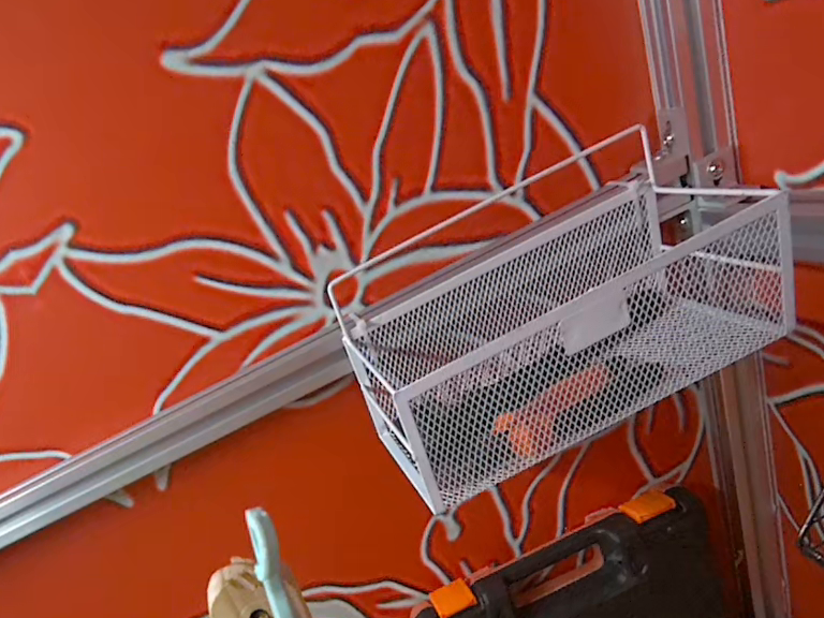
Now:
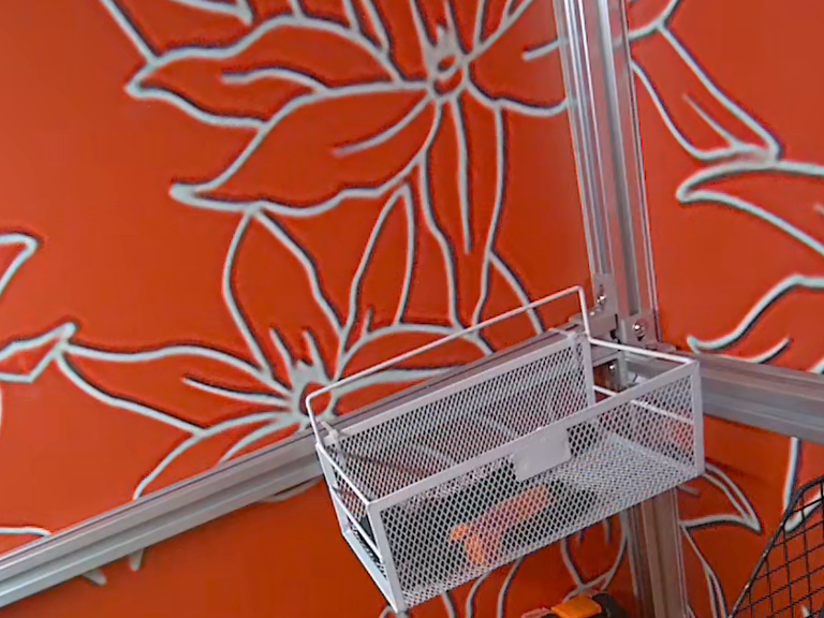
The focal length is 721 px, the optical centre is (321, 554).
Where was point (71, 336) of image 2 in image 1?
[70, 239]
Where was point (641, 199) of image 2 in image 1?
[714, 4]
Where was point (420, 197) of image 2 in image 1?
[446, 37]
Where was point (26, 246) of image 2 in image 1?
[11, 140]
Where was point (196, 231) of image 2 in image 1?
[194, 103]
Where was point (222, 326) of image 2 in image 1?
[232, 213]
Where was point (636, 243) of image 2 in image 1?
[710, 62]
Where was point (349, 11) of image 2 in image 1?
out of view
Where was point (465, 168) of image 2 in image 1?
out of view
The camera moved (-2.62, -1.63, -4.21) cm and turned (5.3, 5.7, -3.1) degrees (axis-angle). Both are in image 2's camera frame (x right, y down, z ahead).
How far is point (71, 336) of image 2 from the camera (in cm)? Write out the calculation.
Match in image 1: (70, 239)
Lens distortion: small, but non-square pixels can throw off triangulation
Depth: about 54.3 cm
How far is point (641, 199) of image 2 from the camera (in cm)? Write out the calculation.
Match in image 1: (714, 4)
Lens distortion: small, but non-square pixels can throw off triangulation
Depth: about 57.0 cm
